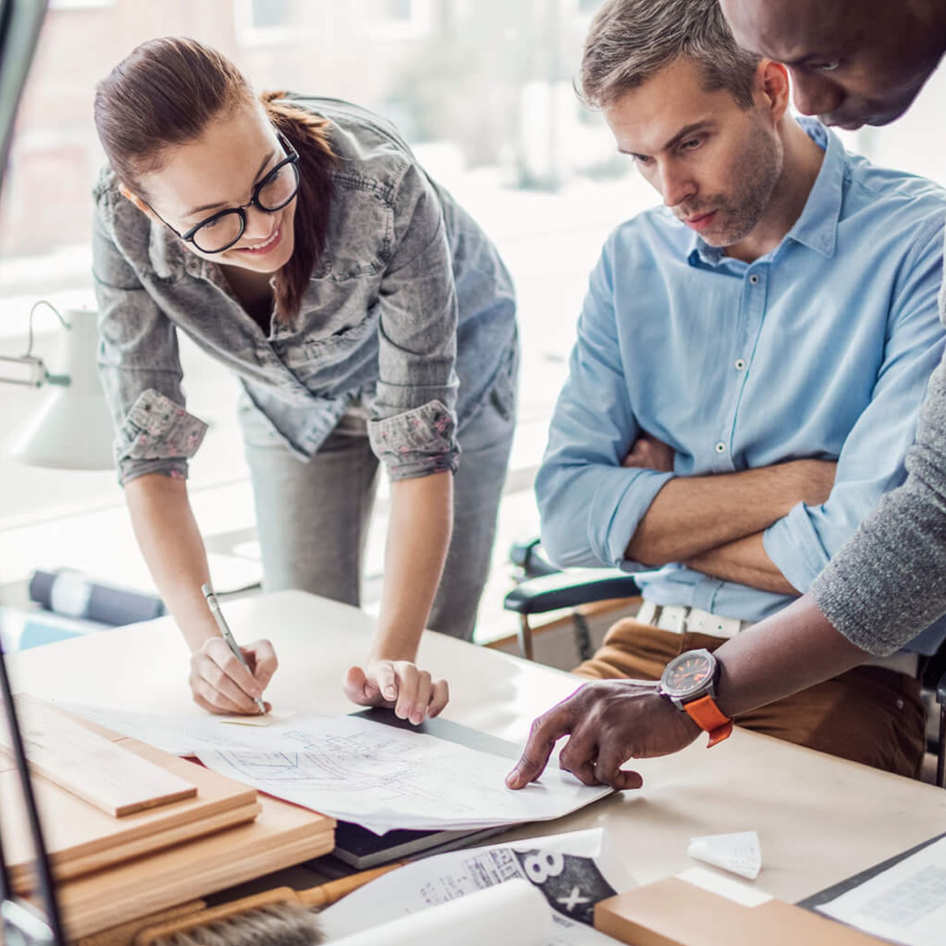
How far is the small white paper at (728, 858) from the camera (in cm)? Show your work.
Edge pixels: (690, 840), (761, 866)
Physical size ≈ 5.8 cm
Size in pixels = √((761 - 690)² + (866 - 840)²) = 76 px
Focal length ≈ 1540 px
Depth = focal length · physical size / size in pixels = 1540 · 5.8 / 76 = 117.5 cm
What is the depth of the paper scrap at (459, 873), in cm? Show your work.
Edge pixels: (322, 922), (627, 873)
Physical size ≈ 23.1 cm
Size in pixels = √((627 - 322)² + (922 - 873)²) = 309 px
Depth = focal length · physical size / size in pixels = 1540 · 23.1 / 309 = 115.1 cm
